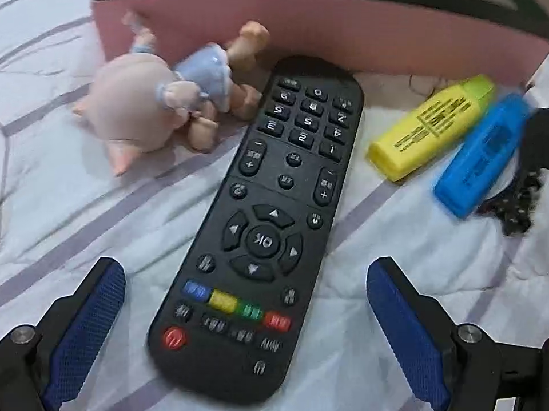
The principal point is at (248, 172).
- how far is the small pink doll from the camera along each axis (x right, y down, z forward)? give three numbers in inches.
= -1.5, -0.9, 4.7
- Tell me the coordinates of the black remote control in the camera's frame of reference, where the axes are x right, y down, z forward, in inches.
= -0.2, 1.9, 3.9
